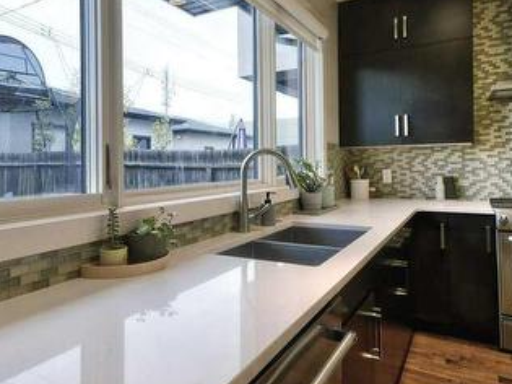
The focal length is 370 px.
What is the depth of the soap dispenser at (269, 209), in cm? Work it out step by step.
Endpoints: (267, 191), (268, 226)
True size ~ 17.2 cm
Apparent size = sqrt((268 - 267)**2 + (226 - 191)**2) = 35 px
Depth = focal length * true size / apparent size = 370 * 17.2 / 35 = 181.8 cm
